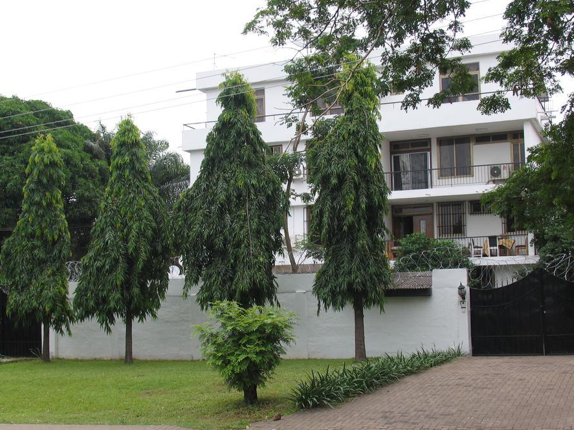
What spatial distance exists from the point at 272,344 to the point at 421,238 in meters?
15.0

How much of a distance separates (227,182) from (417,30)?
7.82 metres

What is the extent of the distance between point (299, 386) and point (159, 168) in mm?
26218

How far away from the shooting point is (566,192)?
1150cm

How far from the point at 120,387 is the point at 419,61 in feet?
31.2

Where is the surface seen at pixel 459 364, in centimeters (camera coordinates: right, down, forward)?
(417, 361, 1676)

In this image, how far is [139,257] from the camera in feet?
64.6

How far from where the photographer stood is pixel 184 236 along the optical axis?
19.2 metres

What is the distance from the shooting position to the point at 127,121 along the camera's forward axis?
20287 millimetres

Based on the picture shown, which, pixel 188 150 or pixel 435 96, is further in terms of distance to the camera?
pixel 188 150

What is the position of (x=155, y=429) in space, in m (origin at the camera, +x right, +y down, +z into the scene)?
(-2.18, 3.55, 11.47)

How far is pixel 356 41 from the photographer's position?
12787 mm

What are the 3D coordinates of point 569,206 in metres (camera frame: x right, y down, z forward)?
(4.79, -0.14, 11.84)

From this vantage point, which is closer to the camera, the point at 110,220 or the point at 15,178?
the point at 110,220

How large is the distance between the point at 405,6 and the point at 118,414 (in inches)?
349

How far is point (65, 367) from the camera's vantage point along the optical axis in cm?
2003

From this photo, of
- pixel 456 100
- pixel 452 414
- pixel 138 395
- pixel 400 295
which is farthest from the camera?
pixel 456 100

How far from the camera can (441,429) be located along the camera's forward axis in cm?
1057

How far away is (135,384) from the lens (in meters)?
15.7

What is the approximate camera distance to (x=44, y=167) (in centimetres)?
2119

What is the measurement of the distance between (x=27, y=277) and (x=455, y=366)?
1298 centimetres

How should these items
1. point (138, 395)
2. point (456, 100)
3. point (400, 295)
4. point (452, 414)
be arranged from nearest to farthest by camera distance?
point (452, 414), point (138, 395), point (400, 295), point (456, 100)

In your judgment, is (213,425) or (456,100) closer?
(213,425)
